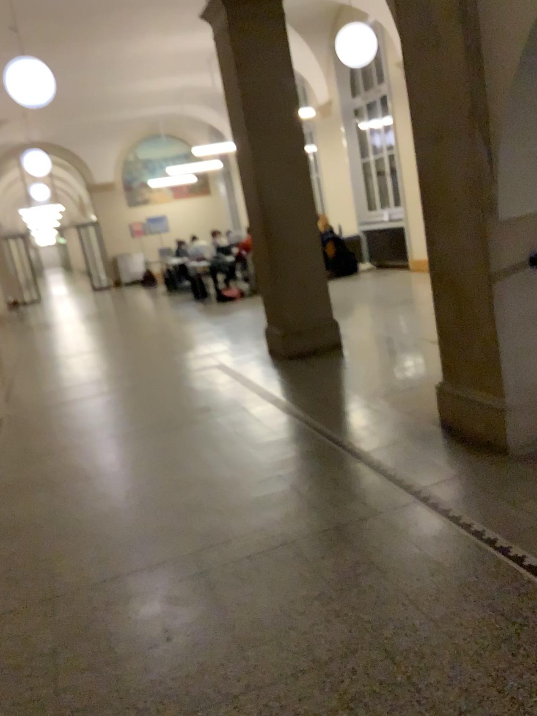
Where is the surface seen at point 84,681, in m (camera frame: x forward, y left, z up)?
(2.23, 0.60, -1.06)

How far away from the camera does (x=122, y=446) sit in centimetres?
465

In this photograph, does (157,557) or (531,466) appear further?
(531,466)

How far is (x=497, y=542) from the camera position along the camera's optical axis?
258cm

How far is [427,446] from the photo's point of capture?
368cm

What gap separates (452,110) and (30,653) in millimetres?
2933

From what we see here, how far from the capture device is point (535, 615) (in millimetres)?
2123

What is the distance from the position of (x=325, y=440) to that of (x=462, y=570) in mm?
1710

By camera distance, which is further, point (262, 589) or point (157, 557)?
point (157, 557)

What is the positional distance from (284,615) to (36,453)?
298 centimetres

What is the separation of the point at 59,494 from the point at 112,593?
1386mm

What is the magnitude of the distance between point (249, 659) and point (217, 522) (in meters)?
1.10

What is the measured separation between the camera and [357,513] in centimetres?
307

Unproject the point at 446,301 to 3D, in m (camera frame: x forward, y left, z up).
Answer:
(3.50, -0.92, 0.29)

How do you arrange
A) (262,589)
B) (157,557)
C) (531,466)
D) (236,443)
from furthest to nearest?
(236,443) → (531,466) → (157,557) → (262,589)

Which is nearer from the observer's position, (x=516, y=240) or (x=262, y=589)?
(x=262, y=589)

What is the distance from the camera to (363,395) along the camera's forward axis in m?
4.78

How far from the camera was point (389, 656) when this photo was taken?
2.07 m

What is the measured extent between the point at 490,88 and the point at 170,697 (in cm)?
275

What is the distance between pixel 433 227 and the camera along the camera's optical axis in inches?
140

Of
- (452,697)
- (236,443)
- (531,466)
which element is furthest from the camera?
(236,443)

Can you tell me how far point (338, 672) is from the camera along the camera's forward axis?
2046 millimetres

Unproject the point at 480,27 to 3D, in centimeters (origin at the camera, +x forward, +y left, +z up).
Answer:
(298, -93, 144)
